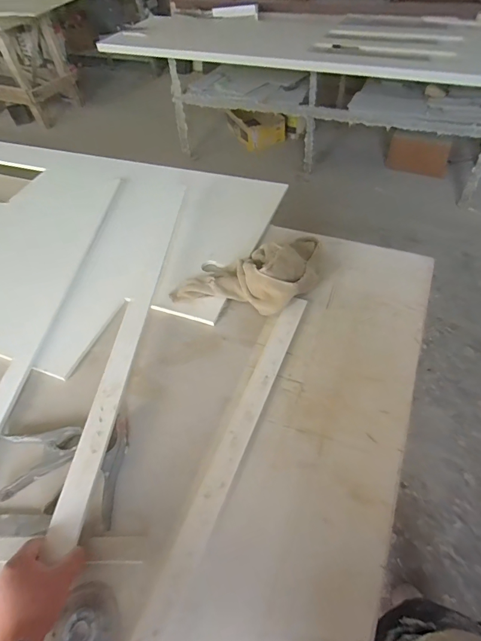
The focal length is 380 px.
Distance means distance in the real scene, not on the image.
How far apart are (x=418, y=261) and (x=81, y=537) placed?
2.669 ft

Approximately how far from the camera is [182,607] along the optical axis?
486 millimetres

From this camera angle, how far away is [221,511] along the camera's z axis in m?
0.55

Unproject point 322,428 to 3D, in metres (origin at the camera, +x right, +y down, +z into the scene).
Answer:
(0.137, 0.179, 0.629)

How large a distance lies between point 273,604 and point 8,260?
100.7 cm

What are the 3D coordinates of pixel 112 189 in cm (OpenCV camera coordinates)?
(-36.4, -37.4, 107.7)

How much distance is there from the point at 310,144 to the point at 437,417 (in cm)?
194.2

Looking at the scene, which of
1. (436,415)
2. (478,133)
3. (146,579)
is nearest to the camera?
(146,579)

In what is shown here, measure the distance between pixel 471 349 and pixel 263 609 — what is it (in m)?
1.68

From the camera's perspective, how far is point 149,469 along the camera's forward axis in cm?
60.7

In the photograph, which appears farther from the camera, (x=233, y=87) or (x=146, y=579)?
(x=233, y=87)

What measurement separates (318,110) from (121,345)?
7.388 feet

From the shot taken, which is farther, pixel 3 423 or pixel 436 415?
pixel 436 415

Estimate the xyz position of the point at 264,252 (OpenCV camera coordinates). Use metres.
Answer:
(0.051, -0.143, 0.791)

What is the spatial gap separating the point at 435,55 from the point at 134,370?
2.37 metres

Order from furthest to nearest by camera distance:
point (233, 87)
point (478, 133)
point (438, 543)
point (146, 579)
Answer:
point (233, 87) → point (478, 133) → point (438, 543) → point (146, 579)

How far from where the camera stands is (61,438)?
626 mm

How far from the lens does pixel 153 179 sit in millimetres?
1014

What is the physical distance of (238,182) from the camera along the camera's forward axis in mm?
967

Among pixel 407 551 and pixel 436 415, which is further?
pixel 436 415

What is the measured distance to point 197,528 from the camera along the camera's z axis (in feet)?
1.78

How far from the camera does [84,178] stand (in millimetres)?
1081

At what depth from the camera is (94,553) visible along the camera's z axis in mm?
530
